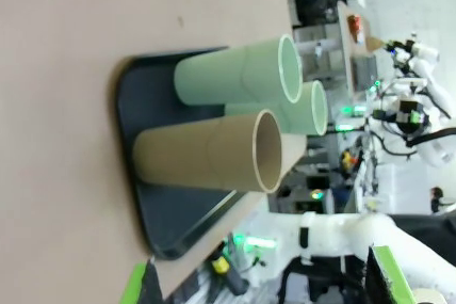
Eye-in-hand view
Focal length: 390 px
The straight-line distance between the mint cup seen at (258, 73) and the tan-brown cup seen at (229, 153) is 12.9 centimetres.
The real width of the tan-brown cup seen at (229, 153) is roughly 7.2 centimetres.
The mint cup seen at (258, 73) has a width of 7.1 centimetres.
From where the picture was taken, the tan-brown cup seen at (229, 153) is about 37.7 centimetres away.
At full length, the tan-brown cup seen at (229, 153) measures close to 16.9 centimetres.
